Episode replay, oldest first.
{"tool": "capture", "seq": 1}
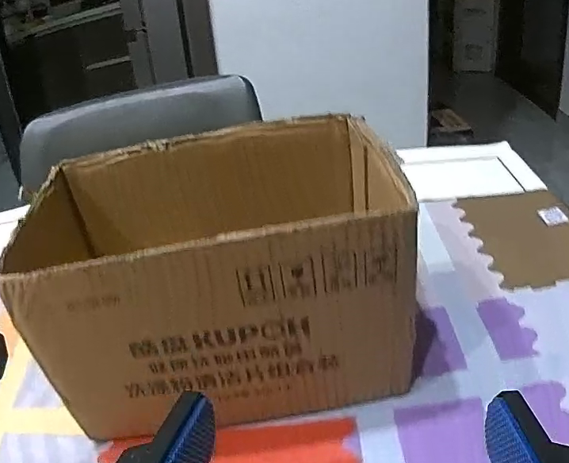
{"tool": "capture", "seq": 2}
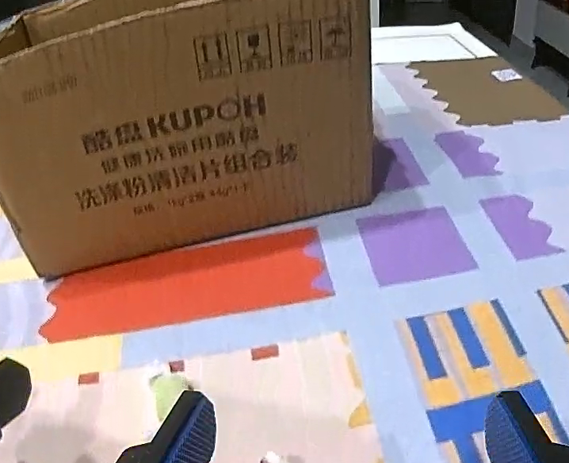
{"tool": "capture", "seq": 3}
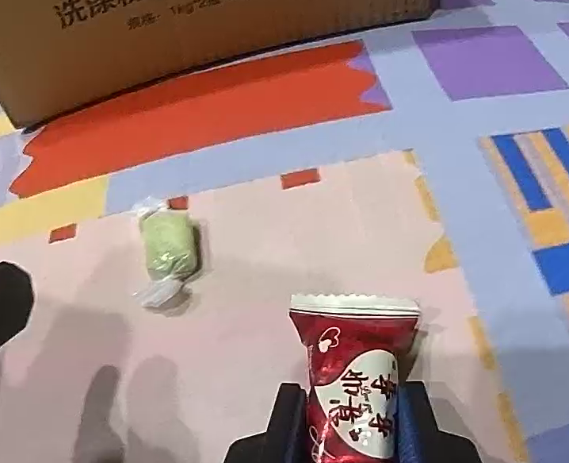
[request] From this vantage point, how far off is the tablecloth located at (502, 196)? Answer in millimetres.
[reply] 163
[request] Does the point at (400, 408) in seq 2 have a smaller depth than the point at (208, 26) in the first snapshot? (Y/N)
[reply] Y
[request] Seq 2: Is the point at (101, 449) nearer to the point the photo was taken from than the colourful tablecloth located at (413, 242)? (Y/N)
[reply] Y
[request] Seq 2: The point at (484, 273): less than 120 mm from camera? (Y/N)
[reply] N
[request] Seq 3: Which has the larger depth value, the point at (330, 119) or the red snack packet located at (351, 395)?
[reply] point at (330, 119)
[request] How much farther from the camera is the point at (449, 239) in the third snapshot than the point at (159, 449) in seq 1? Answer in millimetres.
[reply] 63
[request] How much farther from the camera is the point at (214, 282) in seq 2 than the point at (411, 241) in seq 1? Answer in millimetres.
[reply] 48
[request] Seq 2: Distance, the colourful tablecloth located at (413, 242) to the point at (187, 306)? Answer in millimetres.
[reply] 144
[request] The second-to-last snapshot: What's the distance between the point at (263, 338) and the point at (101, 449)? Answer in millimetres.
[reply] 105
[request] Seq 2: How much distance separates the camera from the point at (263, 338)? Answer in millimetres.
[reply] 257
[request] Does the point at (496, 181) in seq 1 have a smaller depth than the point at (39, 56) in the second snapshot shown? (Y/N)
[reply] N
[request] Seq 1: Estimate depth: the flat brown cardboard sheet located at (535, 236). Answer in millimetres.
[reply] 452
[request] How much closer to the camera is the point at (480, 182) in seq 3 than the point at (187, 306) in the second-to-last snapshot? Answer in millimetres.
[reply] 112
